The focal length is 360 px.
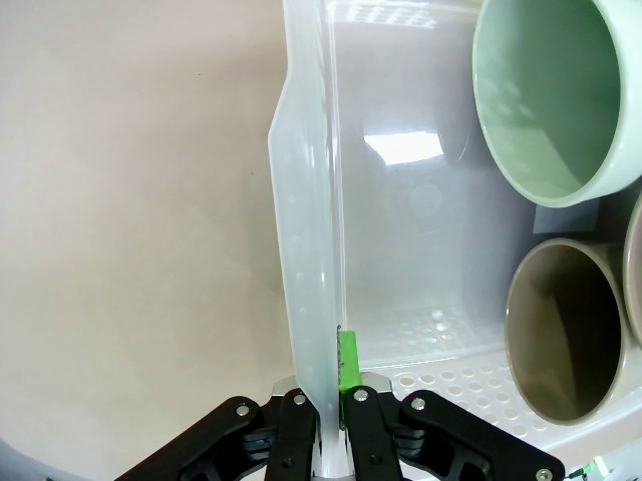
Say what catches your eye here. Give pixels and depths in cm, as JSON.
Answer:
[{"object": "mint green cup", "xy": [550, 96], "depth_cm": 13.5}]

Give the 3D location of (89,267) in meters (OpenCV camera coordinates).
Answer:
(-0.138, 0.013, 0.187)

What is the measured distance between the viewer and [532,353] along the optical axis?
17.0cm

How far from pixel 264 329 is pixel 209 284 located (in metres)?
0.040

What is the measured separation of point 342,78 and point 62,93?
14.9 cm

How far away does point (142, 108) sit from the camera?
154mm

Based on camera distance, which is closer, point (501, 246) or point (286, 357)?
point (501, 246)

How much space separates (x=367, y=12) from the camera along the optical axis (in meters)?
0.139

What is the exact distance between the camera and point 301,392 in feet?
0.338

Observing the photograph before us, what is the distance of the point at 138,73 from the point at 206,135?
0.048m

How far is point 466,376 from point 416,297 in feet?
0.200

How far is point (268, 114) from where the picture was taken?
6.17 inches

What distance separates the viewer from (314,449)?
8.2cm

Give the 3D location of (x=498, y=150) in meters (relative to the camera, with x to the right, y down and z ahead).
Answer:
(0.076, -0.041, 0.139)

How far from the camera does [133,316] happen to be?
0.653ft

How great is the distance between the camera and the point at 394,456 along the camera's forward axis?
0.073 meters

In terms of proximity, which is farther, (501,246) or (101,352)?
(101,352)

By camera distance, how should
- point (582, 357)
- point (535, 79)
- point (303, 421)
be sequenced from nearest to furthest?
point (303, 421), point (535, 79), point (582, 357)
